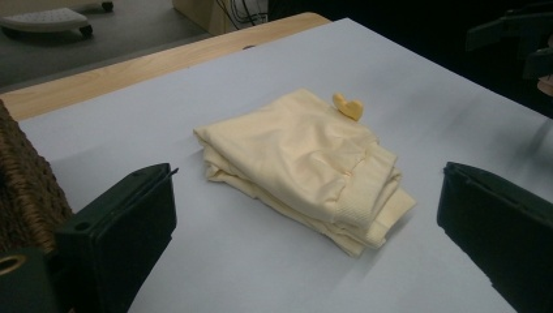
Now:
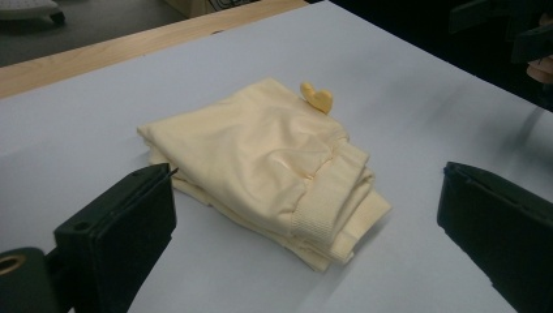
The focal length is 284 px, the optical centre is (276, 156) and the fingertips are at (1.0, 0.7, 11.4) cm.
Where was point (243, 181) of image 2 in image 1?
[291, 176]
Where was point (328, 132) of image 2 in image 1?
[359, 136]
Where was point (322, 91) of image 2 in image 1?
[354, 101]
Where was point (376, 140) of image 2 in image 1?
[398, 146]
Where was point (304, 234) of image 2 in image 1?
[346, 219]
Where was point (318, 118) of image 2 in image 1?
[350, 124]
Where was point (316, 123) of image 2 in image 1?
[348, 128]
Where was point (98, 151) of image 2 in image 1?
[157, 150]
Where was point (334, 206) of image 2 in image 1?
[371, 197]
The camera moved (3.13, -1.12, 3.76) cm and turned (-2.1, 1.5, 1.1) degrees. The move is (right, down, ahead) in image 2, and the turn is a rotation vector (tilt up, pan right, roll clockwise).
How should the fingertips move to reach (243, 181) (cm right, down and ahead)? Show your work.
In image 1: (291, 176)
Lens distortion: small
With the camera's turn undone = (291, 176) rotated by (2.1, -1.5, -1.1) degrees = (284, 165)
Parallax in x = 284 − 243 = 41 px
Pixels from centre = 284 − 276 = 8 px
Depth = (focal length × move right − pixels from centre × move ahead) ÷ parallax = (284 × 3.13 − 8 × 3.76) ÷ 41 = (888.92 − 30.08) ÷ 41 = 858.84 ÷ 41 = 20.9 cm
Right of the camera = (x − centre x) × depth ÷ focal length = (243 − 276) × 20.9 ÷ 284 = -2.4 cm
Down from the camera = (y − centre y) × depth ÷ focal length = (181 − 156) × 20.9 ÷ 284 = 1.8 cm
From the fingertips = (right, down, depth) − fingertips = (-2.4, 1.8, 20.9) − (1.0, 0.7, 11.4) = (-3.4, 1.1, 9.5) cm
If I closed now, would that point be between the fingertips? no
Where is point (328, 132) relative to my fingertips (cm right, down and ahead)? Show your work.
In image 1: (359, 136)
Lens distortion: small
With the camera's turn undone = (359, 136) rotated by (2.1, -1.5, -1.1) degrees = (351, 124)
Parallax in x = 351 − 328 = 23 px
Pixels from centre = 351 − 276 = 75 px
Depth = (focal length × move right − pixels from centre × move ahead) ÷ parallax = (284 × 3.13 − 75 × 3.76) ÷ 23 = (888.92 − 282) ÷ 23 = 606.92 ÷ 23 = 26.4 cm
Right of the camera = (x − centre x) × depth ÷ focal length = (328 − 276) × 26.4 ÷ 284 = 4.8 cm
Down from the camera = (y − centre y) × depth ÷ focal length = (132 − 156) × 26.4 ÷ 284 = -2.2 cm
From the fingertips = (right, down, depth) − fingertips = (4.8, -2.2, 26.4) − (1.0, 0.7, 11.4) = (3.8, -2.9, 15.0) cm
If I closed now, would that point be between the fingertips? no
